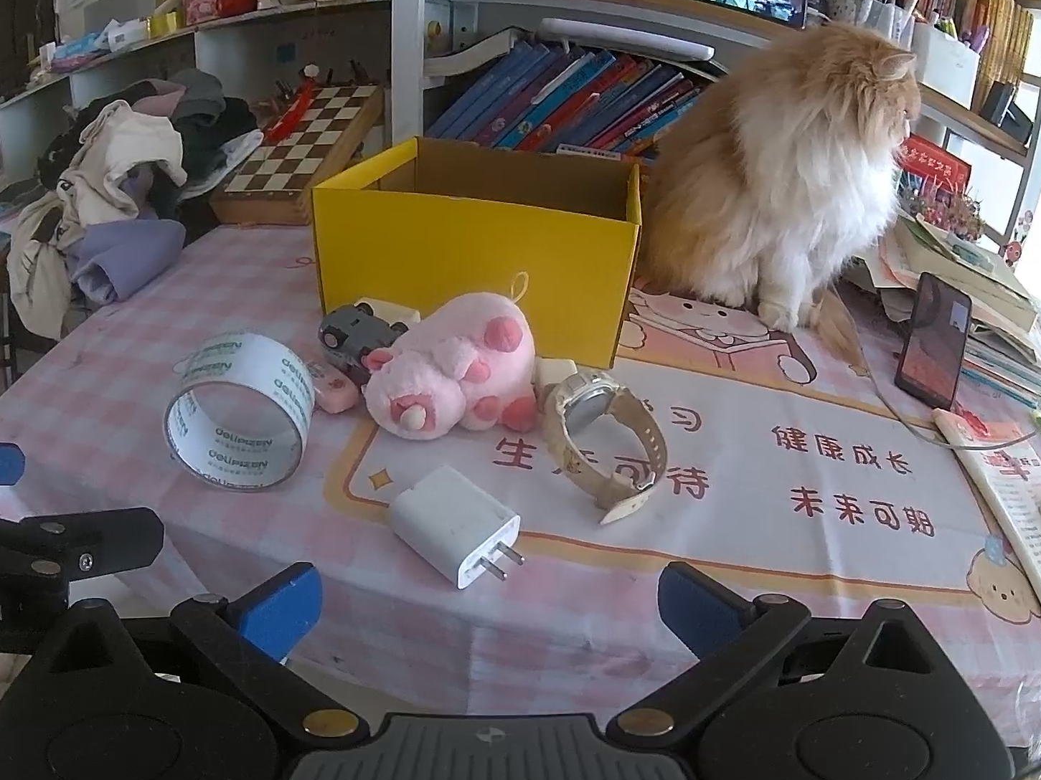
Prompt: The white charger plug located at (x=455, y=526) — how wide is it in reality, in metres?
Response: 0.055 m

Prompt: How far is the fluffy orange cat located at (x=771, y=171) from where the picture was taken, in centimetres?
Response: 37.3 cm

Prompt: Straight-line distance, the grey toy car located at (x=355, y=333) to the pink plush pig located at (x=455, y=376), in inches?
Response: 3.5 in

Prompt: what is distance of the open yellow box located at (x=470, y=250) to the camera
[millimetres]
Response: 358 mm

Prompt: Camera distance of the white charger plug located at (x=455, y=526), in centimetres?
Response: 25.3 cm

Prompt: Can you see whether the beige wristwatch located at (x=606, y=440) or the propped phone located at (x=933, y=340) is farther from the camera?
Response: the propped phone

